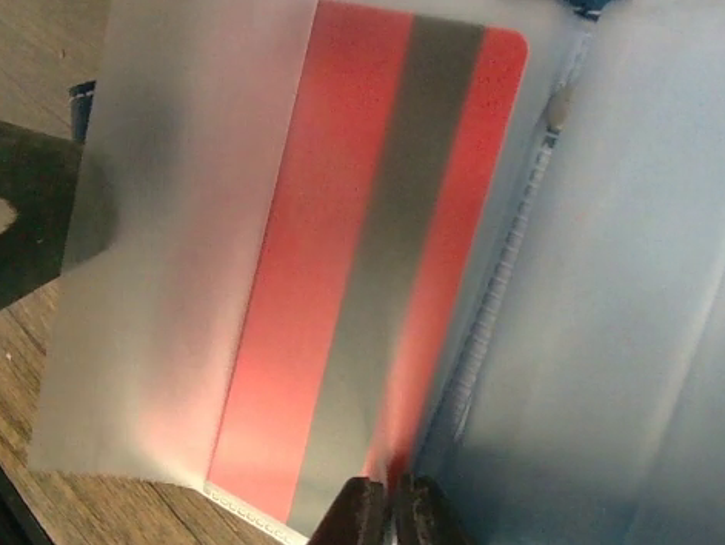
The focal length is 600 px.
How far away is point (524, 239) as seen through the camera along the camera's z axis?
84mm

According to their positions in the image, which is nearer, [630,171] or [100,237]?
[630,171]

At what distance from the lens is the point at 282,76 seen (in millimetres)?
100

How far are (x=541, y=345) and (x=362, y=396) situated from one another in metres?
0.029

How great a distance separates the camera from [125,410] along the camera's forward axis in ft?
0.356

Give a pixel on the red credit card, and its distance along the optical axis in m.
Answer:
(340, 267), 0.095 m

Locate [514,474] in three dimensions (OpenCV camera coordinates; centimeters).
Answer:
(2.2, 2.9, 8.3)

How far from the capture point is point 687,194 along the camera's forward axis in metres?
0.073

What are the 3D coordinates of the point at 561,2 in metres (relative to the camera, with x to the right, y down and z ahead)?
(0.028, -0.037, 0.084)

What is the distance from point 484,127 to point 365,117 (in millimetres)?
19

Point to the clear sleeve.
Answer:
(185, 191)

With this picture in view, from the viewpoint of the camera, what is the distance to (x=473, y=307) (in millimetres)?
86

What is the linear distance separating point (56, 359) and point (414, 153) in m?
0.070

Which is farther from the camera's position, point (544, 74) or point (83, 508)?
point (83, 508)

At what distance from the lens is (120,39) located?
0.327ft

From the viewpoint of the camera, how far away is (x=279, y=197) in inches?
3.95

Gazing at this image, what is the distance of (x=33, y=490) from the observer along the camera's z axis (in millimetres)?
175

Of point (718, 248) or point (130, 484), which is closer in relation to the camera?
point (718, 248)
